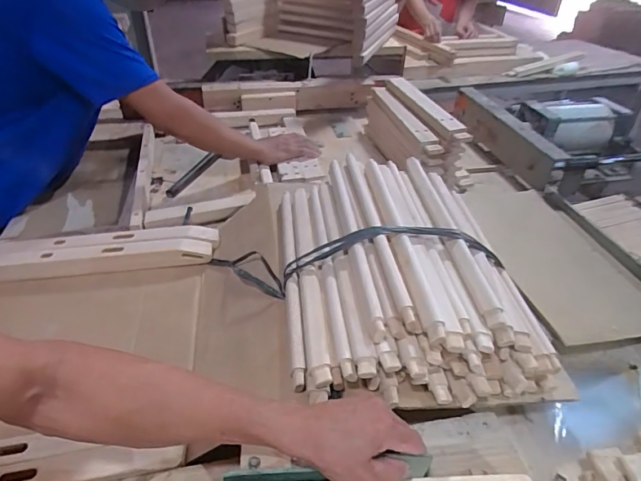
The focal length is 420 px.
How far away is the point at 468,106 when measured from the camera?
129.2 centimetres

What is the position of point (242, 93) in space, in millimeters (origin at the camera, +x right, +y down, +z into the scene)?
(-239, -451, 1293)

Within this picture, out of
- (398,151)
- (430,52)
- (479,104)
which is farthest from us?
(430,52)

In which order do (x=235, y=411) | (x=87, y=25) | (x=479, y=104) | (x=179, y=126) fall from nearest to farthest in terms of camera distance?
(x=235, y=411)
(x=87, y=25)
(x=179, y=126)
(x=479, y=104)

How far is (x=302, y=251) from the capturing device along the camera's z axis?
644mm

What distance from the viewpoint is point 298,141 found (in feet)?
3.471

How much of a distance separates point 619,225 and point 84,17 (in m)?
2.303

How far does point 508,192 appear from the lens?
104.8 cm

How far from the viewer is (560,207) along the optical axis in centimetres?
97.5

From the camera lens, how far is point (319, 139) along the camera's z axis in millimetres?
1264

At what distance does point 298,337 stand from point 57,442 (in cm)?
31.1

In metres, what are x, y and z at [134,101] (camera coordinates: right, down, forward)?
(-0.357, -0.266, 0.809)

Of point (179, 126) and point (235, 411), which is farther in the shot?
point (179, 126)

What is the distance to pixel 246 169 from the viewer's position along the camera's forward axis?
1098mm

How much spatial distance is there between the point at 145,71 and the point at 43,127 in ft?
0.831

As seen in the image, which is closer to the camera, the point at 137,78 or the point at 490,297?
the point at 490,297

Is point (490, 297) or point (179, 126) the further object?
point (179, 126)

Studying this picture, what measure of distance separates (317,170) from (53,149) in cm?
56.4

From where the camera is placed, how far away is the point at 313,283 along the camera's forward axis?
1.984 feet

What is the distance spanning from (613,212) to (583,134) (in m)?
1.229

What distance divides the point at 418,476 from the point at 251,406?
20.1 cm

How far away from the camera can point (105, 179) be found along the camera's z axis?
101.2 cm

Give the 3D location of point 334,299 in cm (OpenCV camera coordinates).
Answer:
(1.9, 8.1, 57.3)
